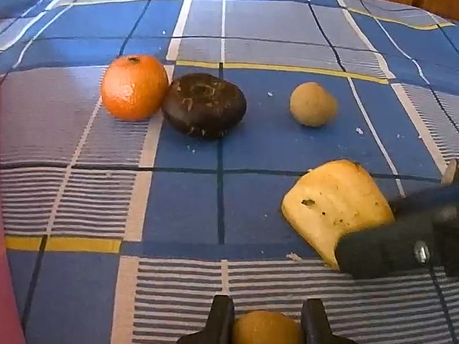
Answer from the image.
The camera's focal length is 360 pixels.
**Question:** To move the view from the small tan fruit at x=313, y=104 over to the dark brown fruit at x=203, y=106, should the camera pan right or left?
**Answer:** left

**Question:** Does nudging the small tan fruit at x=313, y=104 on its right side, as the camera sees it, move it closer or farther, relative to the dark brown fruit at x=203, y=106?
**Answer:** closer

